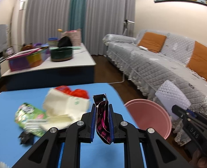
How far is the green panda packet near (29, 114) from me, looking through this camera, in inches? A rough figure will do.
8 inches

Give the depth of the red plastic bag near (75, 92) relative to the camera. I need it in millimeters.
274 millimeters

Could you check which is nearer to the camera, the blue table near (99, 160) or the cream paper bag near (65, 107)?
The blue table

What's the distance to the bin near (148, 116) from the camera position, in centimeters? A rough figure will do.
42 centimeters

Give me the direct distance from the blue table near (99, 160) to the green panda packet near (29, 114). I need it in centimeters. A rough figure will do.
25 centimeters

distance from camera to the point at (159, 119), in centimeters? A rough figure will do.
36 centimeters

